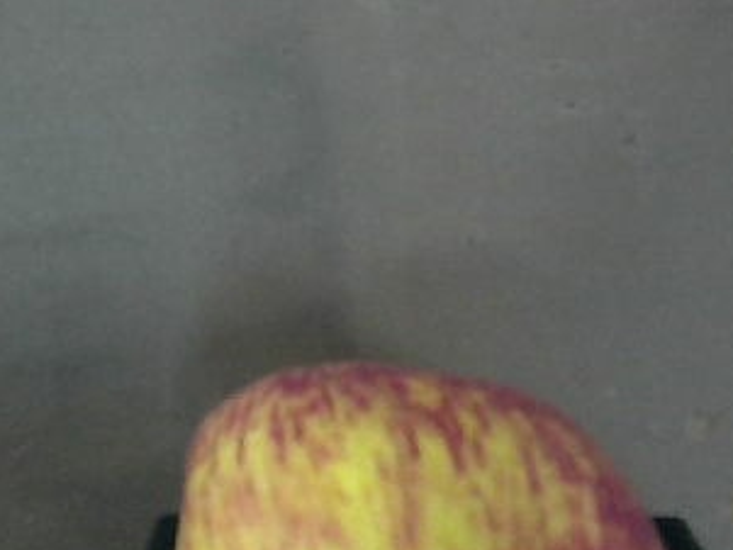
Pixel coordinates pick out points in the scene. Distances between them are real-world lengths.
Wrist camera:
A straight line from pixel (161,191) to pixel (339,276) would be 2.7 centimetres long.
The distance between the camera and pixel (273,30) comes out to 15.0 centimetres.
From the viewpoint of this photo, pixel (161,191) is 15.5 centimetres away.
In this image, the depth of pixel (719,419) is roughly 16.8 centimetres.
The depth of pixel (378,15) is 15.0 centimetres.
